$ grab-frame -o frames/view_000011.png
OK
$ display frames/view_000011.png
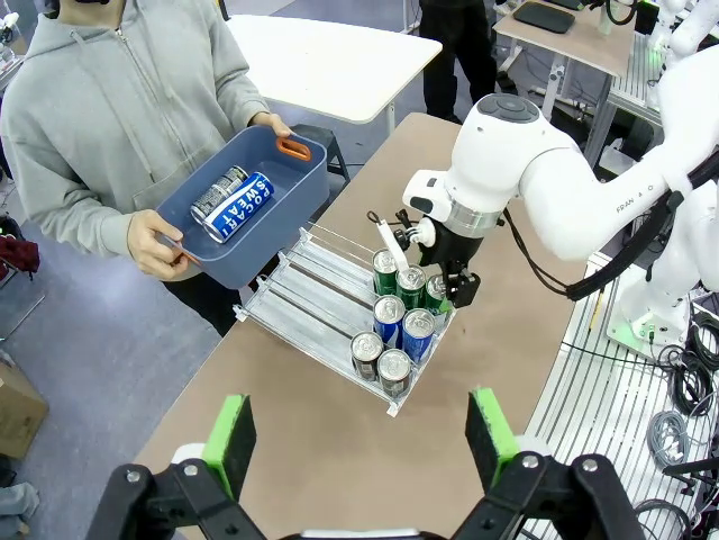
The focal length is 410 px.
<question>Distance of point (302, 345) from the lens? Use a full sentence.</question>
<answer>Seen from the camera, point (302, 345) lies at a depth of 2.5 feet.</answer>
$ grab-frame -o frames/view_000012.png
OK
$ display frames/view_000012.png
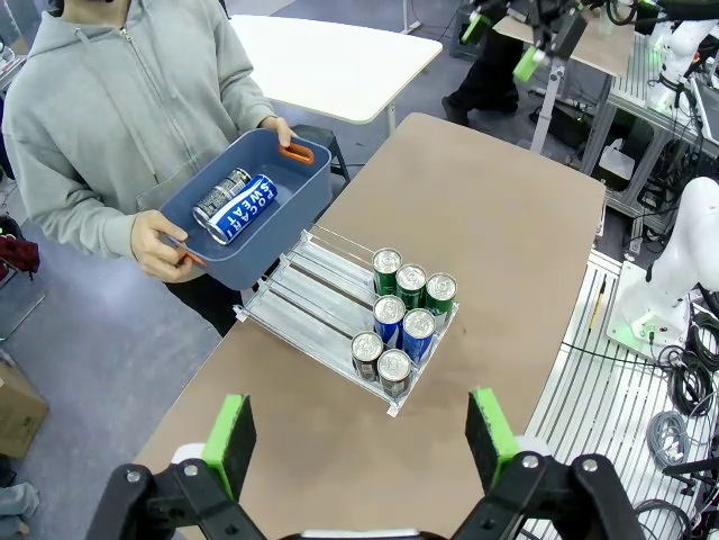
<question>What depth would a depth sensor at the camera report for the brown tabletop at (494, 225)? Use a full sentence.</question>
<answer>From the lens, the brown tabletop at (494, 225) is about 2.9 feet away.</answer>
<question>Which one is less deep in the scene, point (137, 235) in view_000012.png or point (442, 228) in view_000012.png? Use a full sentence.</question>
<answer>Looking at point (137, 235) in view_000012.png and point (442, 228) in view_000012.png, what sits nearer the lens is point (137, 235) in view_000012.png.</answer>
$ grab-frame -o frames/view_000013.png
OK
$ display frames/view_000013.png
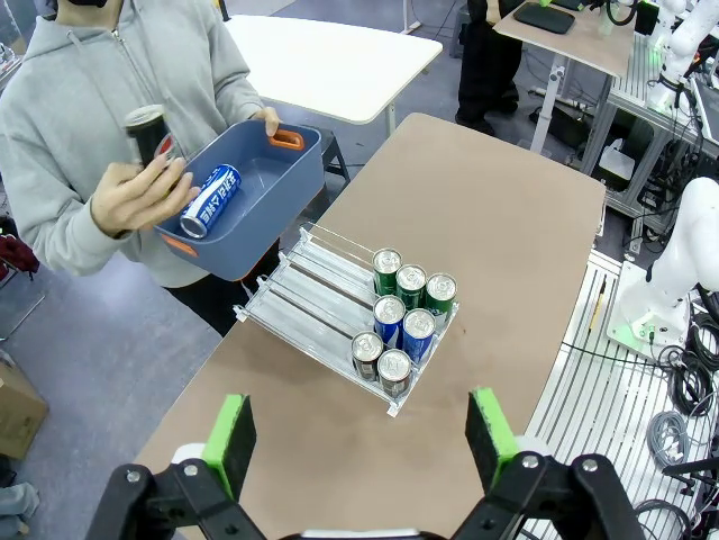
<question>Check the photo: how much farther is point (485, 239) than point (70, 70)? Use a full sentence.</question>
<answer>With point (70, 70) set to zero depth, point (485, 239) sits at 1.4 feet.</answer>
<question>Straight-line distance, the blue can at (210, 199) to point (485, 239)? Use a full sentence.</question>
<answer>The estimated distance from point (485, 239) to the blue can at (210, 199) is 1.9 feet.</answer>
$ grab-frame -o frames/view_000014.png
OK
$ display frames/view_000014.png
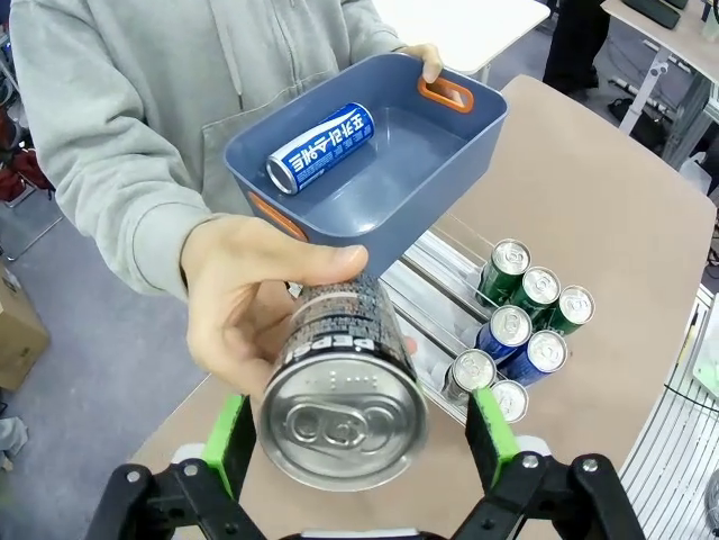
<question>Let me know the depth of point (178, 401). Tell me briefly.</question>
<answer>Point (178, 401) appears at a camera distance of 4.7 feet.</answer>
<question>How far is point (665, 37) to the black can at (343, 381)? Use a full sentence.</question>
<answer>Measured point to point, point (665, 37) and the black can at (343, 381) are 5.7 feet apart.</answer>
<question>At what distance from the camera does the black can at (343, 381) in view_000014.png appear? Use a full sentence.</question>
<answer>The estimated depth of the black can at (343, 381) in view_000014.png from the camera is 0.5 feet.</answer>
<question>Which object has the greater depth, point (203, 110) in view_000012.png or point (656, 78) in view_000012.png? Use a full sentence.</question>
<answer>Between point (203, 110) in view_000012.png and point (656, 78) in view_000012.png, the more distant from the lens is point (656, 78) in view_000012.png.</answer>
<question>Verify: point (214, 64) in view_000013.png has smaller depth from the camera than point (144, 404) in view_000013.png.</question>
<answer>yep</answer>
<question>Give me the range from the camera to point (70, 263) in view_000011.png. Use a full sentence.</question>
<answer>Relative to the camera, point (70, 263) in view_000011.png sits at a depth of 6.9 feet.</answer>
